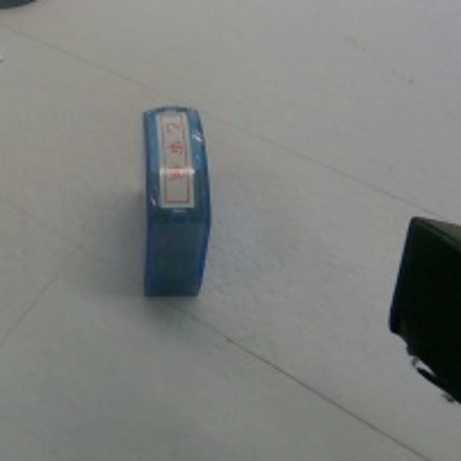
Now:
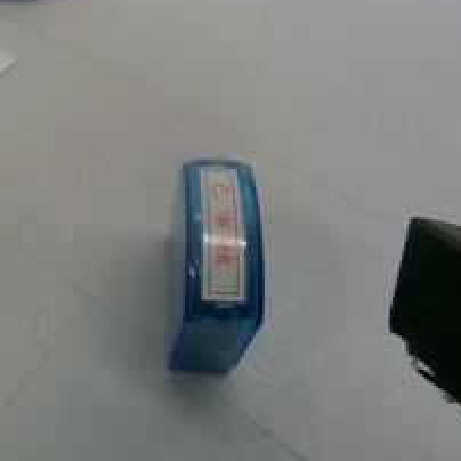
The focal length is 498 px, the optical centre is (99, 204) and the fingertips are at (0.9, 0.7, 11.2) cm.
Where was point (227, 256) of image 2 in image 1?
[178, 174]
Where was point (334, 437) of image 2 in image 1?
[287, 339]
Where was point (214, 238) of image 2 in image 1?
[168, 161]
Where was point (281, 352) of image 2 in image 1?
[241, 276]
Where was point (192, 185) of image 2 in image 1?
[150, 127]
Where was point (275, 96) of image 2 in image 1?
[228, 74]
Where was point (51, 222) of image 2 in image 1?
[39, 186]
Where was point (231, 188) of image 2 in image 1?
[181, 125]
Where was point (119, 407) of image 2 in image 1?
[104, 329]
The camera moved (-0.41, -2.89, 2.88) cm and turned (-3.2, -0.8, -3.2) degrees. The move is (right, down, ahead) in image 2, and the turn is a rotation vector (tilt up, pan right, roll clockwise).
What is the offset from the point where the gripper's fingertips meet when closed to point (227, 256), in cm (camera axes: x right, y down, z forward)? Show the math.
Match in image 1: (178, 174)
Lens distortion: small
Corrected for the turn = (178, 174) rotated by (3.2, 0.8, 3.2) degrees = (188, 151)
Shift in y = 151 - 256 = -105 px
Pixels from centre = 151 - 204 = -53 px
Depth = (focal length × move down - pixels from centre × move ahead) / shift = (498 × (-2.89) - (-53) × 2.88) / (-105) = (-1439.22 - (-152.64)) / (-105) = -1286.58 / (-105) = 12.3 cm
Right of the camera = (x - centre x) × depth / focal length = (227 - 99) × 12.3 / 498 = 3.2 cm
Down from the camera = (y - centre y) × depth / focal length = (256 - 204) × 12.3 / 498 = 1.3 cm
From the fingertips = (right, down, depth) - fingertips = (3.2, 1.3, 12.3) - (0.9, 0.7, 11.2) = (2.3, 0.6, 1.1) cm
Between the fingers? maybe
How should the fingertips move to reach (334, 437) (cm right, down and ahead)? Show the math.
Match in image 1: (287, 339)
Lens distortion: small
Corrected for the turn = (287, 339) rotated by (3.2, 0.8, 3.2) degrees = (285, 321)
Shift in y = 321 - 437 = -116 px
Pixels from centre = 321 - 204 = 117 px
Depth = (focal length × move down - pixels from centre × move ahead) / shift = (498 × (-2.89) - 117 × 2.88) / (-116) = (-1439.22 - 336.96) / (-116) = -1776.18 / (-116) = 15.3 cm
Right of the camera = (x - centre x) × depth / focal length = (334 - 99) × 15.3 / 498 = 7.2 cm
Down from the camera = (y - centre y) × depth / focal length = (437 - 204) × 15.3 / 498 = 7.2 cm
From the fingertips = (right, down, depth) - fingertips = (7.2, 7.2, 15.3) - (0.9, 0.7, 11.2) = (6.3, 6.5, 4.1) cm
Between the fingers? no
